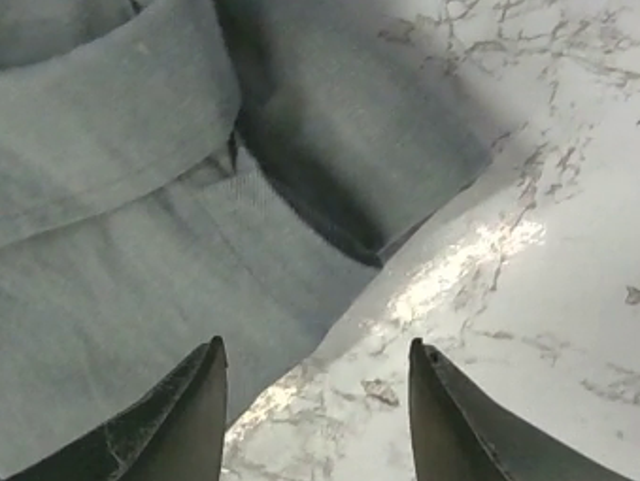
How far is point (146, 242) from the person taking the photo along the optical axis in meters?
0.20

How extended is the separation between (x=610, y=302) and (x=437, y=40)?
8.0cm

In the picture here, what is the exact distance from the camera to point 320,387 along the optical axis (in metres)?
0.24

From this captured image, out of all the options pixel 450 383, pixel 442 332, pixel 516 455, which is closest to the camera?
pixel 516 455

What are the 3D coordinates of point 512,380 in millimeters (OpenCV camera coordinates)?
(55, 40, 209)

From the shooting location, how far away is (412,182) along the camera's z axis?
0.596ft

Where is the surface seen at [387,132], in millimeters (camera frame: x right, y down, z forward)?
(16, -25, 176)

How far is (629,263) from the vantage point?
18.4 centimetres

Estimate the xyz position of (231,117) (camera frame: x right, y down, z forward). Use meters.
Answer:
(-0.021, -0.029, 0.175)

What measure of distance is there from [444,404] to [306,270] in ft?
0.27

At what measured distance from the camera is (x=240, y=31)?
17.9 centimetres

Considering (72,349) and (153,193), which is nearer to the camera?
(153,193)

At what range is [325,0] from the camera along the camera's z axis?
181mm

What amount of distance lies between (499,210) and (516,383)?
0.05m

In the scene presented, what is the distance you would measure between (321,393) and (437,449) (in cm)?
13.0

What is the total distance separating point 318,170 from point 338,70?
2.7cm

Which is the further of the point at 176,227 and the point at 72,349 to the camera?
the point at 72,349

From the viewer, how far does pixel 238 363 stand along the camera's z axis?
21.7 cm

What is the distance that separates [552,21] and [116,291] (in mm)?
142

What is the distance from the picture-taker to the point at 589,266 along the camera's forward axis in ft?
0.62

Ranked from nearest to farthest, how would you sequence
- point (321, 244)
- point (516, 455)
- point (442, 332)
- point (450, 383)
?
point (516, 455) → point (450, 383) → point (321, 244) → point (442, 332)

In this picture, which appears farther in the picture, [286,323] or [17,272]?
[17,272]

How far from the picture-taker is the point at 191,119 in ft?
0.56
